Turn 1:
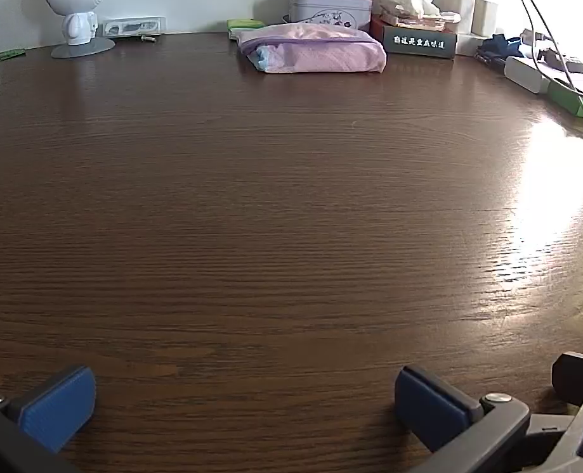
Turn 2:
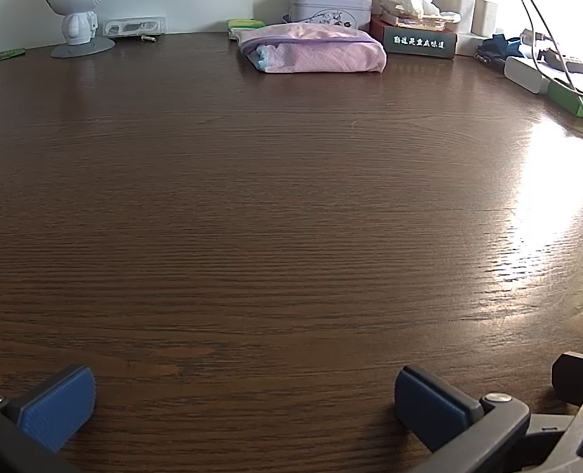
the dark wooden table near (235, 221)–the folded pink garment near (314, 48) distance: 11in
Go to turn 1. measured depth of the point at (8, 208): 9in
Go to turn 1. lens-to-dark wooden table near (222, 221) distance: 9in
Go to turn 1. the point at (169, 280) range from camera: 8in
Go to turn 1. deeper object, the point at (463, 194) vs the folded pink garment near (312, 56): The folded pink garment near (312, 56)
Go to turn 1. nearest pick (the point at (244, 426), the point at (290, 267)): The point at (244, 426)
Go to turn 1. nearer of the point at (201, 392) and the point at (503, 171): The point at (201, 392)
